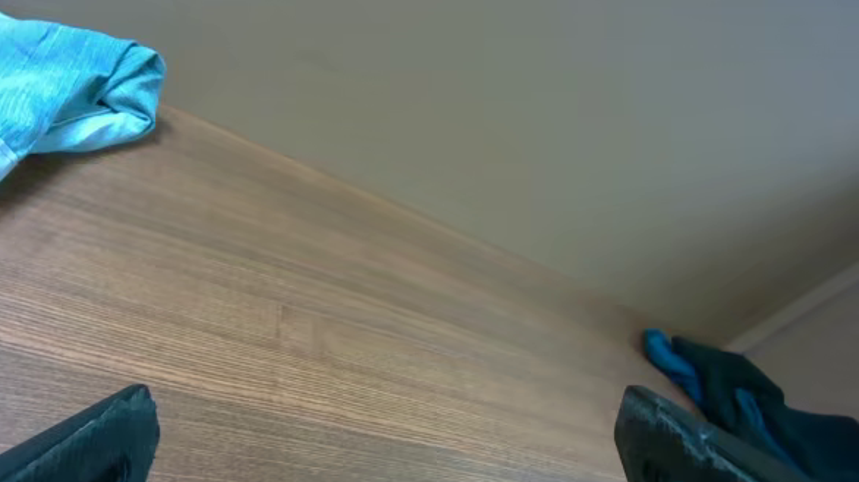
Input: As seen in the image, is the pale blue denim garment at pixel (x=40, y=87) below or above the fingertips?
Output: The pale blue denim garment at pixel (x=40, y=87) appears above the fingertips in the image.
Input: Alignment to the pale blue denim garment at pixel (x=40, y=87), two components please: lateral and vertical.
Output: Slide 26.1 cm to the left and 2.1 cm up.
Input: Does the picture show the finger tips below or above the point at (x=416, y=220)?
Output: In the picture, the finger tips are below the point at (x=416, y=220).
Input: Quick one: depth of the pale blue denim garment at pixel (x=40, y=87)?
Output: Roughly 35.0 cm from the viewpoint.
